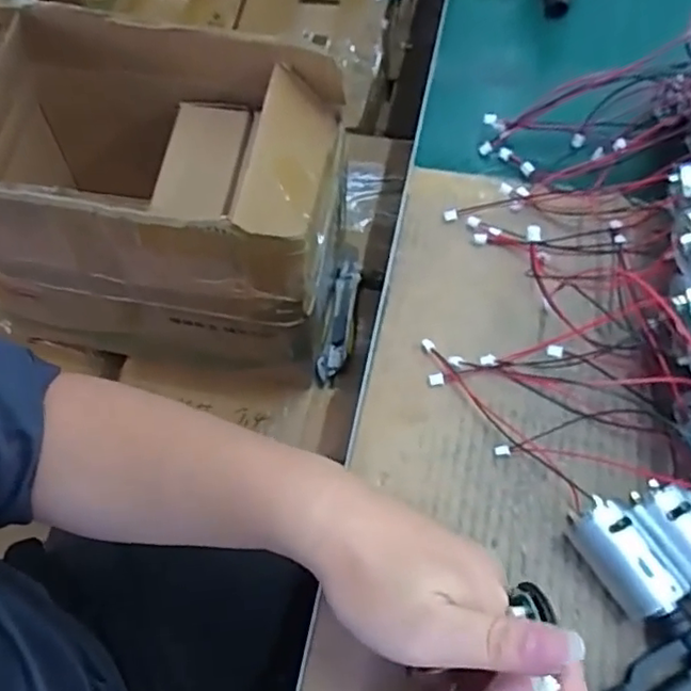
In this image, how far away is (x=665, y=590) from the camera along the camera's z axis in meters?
0.35

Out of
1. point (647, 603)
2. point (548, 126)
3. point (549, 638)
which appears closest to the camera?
point (549, 638)

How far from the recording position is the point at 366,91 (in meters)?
0.98

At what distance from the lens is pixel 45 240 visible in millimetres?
544

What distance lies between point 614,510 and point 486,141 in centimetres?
31.4

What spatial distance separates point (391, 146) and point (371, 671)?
0.69 meters

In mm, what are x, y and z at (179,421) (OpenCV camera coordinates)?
(-92, 42, 347)

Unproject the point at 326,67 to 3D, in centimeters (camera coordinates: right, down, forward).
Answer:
(-2.0, -24.3, 60.3)

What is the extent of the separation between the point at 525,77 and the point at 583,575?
418 mm

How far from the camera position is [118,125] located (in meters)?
0.73

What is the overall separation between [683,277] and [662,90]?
7.94 inches

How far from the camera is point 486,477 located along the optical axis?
16.09 inches

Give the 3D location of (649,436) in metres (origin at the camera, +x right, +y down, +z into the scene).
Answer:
(0.182, 0.057, 0.416)

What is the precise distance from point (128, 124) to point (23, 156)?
0.12m

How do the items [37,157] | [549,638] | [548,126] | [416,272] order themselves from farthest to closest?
[37,157]
[548,126]
[416,272]
[549,638]

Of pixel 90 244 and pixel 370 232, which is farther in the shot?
pixel 370 232

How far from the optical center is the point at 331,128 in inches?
26.05

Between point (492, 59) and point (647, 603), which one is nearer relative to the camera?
point (647, 603)

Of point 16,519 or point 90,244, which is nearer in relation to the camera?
point 16,519

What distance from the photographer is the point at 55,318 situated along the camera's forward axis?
658 mm

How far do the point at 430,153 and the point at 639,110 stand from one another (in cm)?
15.1

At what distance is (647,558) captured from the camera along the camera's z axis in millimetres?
355

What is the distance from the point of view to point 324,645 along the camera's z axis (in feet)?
1.18
